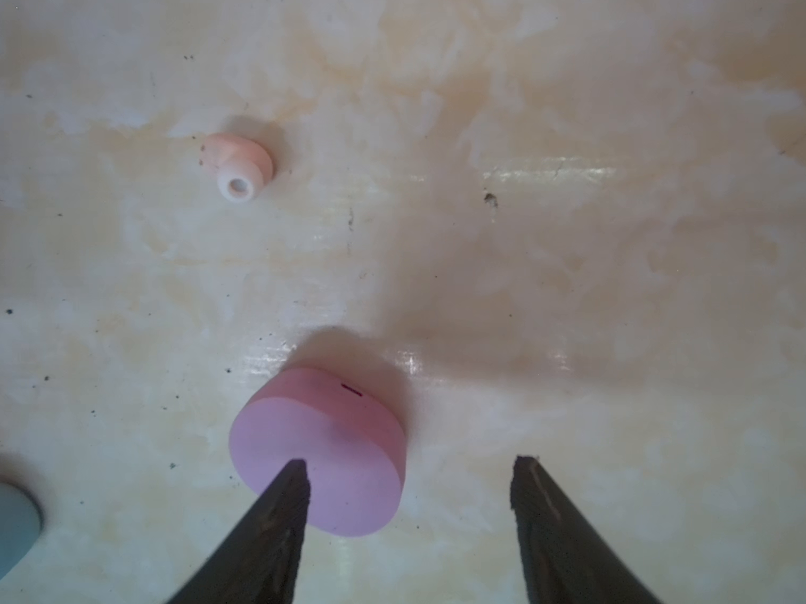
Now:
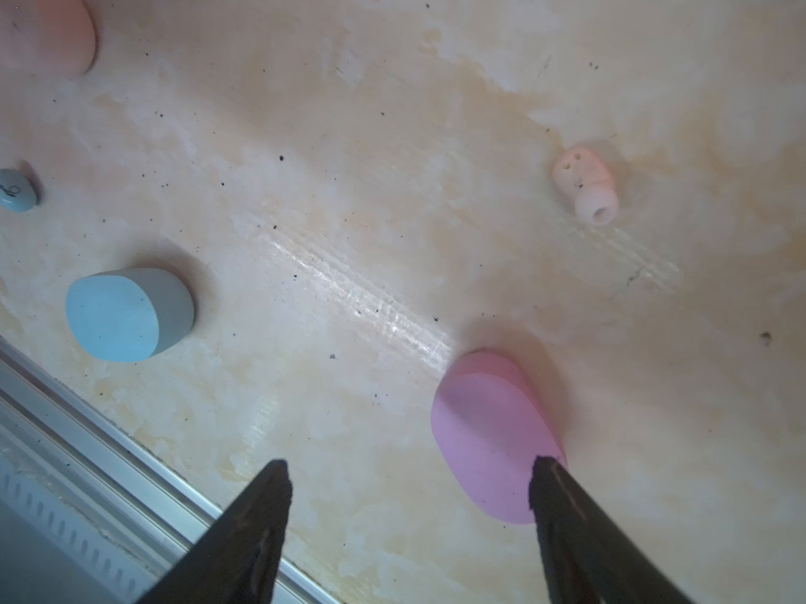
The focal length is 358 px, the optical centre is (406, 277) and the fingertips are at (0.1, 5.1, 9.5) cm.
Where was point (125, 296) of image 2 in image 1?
out of view
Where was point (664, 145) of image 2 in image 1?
[290, 86]
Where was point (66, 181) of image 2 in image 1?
out of view
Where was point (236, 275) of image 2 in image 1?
[47, 444]
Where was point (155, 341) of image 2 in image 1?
out of view
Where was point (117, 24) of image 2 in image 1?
out of view
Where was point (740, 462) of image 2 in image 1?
[555, 329]
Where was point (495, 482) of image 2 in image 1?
[359, 498]
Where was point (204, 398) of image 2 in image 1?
[99, 580]
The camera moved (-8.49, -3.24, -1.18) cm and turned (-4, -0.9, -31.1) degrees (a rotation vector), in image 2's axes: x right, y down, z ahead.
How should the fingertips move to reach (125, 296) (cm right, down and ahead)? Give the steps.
In image 1: out of view, so can't triangulate
Depth ≈ 16.2 cm
Right of the camera = (x − centre x) × depth ÷ focal length = (125 − 406) × 16.2 ÷ 358 = -12.7 cm
Down from the camera = (y − centre y) × depth ÷ focal length = (296 − 277) × 16.2 ÷ 358 = 0.9 cm
From the fingertips = (right, down, depth) − fingertips = (-12.7, 0.9, 16.2) − (0.1, 5.1, 9.5) = (-12.8, -4.2, 6.7) cm
If I closed now, would that point be between the fingertips? no
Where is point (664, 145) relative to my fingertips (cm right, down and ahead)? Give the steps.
In image 1: (290, 86)
Lens distortion: small
With the camera's turn undone = (290, 86) rotated by (4, 0.9, 31.1) degrees = (418, 21)
Disparity in x = 418 − 664 = -246 px
Pixels from centre = 418 − 406 = 12 px
Depth = (focal length × move right − pixels from centre × move ahead) ÷ disparity = (358 × (-8.49) − 12 × (-1.18)) ÷ (-246) = (-3039.42 − (-14.16)) ÷ (-246) = -3025.26 ÷ (-246) = 12.3 cm
Right of the camera ≈ 8.9 cm
Down from the camera ≈ -4.2 cm
From the fingertips = (right, down, depth) − fingertips = (8.9, -4.2, 12.3) − (0.1, 5.1, 9.5) = (8.8, -9.3, 2.8) cm
If I closed now, would that point be between the fingertips? no
